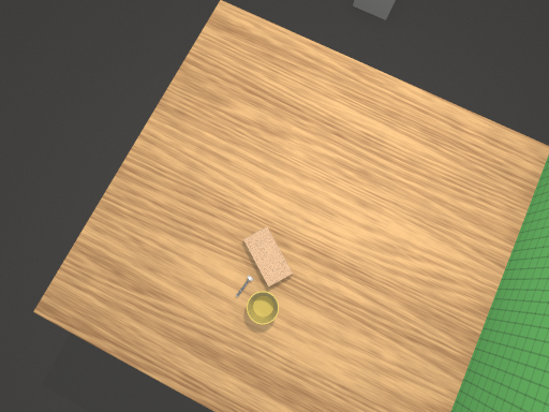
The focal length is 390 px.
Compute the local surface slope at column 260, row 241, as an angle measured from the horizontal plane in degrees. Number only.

0

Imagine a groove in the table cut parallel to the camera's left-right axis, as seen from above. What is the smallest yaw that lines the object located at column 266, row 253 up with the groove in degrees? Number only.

61

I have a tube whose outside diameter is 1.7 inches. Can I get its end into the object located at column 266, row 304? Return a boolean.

true

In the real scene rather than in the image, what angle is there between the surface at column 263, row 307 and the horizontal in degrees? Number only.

0

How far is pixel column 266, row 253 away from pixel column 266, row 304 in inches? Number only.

4.7

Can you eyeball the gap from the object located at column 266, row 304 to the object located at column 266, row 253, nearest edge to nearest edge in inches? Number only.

0.5

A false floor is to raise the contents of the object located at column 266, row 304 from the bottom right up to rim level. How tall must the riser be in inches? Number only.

1.9

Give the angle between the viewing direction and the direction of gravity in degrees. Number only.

11

